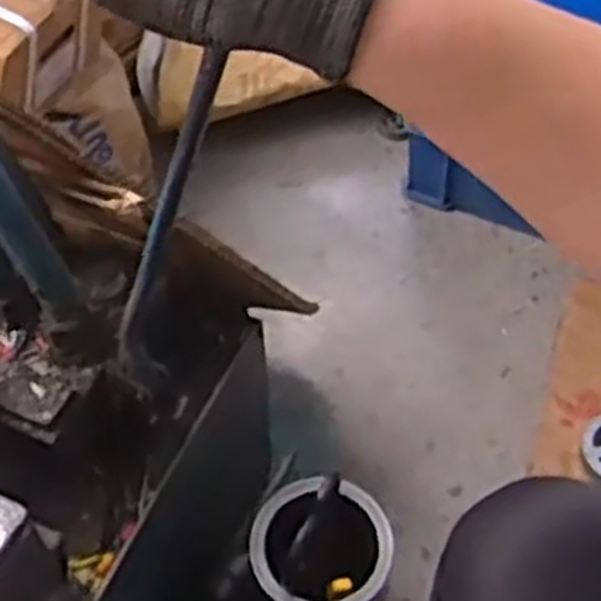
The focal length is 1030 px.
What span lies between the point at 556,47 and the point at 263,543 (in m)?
0.627

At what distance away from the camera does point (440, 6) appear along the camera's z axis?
0.359 metres

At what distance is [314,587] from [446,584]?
0.294 m

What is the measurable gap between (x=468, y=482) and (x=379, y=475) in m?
0.095

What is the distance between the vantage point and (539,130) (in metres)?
0.373

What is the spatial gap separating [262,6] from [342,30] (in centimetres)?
2.9

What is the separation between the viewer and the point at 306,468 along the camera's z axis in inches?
44.64

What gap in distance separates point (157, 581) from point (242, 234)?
52.3 cm

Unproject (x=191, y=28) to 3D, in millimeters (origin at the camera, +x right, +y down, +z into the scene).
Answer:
(-39, -96, 357)

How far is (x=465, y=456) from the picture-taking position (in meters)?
1.165

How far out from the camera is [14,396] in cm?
76.3

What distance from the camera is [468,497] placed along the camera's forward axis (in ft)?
3.616

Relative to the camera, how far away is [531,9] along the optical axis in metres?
0.361

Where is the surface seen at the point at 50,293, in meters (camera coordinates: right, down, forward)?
(-0.176, -0.006, 0.728)

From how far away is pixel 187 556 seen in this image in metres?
0.987

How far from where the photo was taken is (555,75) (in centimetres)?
36.0

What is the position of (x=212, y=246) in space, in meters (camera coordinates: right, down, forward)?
(-0.072, -0.045, 0.844)
